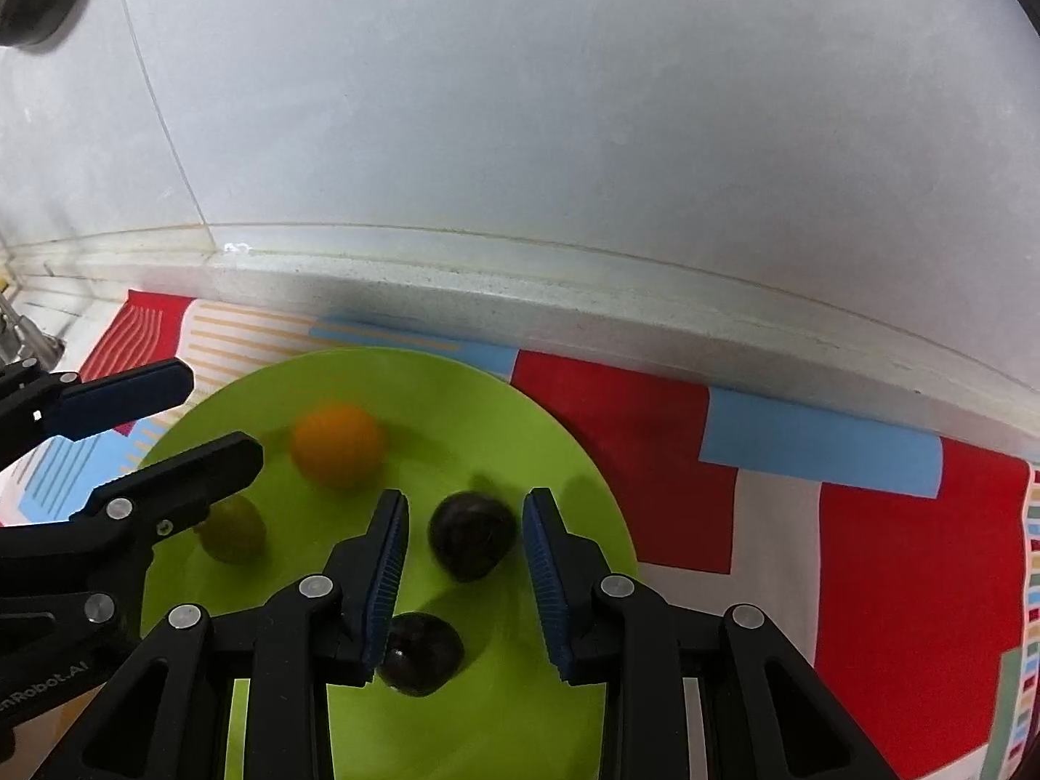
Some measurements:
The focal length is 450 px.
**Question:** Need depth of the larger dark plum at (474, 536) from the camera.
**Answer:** Roughly 13.2 centimetres from the viewpoint.

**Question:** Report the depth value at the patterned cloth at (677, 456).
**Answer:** 16.6 centimetres or so.

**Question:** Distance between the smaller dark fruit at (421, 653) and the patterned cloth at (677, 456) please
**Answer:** roughly 12.3 centimetres

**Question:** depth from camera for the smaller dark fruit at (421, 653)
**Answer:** The smaller dark fruit at (421, 653) sits about 11.2 centimetres away.

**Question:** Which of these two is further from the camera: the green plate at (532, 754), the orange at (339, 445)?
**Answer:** The orange lies farther out.

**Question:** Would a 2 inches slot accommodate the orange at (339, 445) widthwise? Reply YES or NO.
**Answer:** YES.

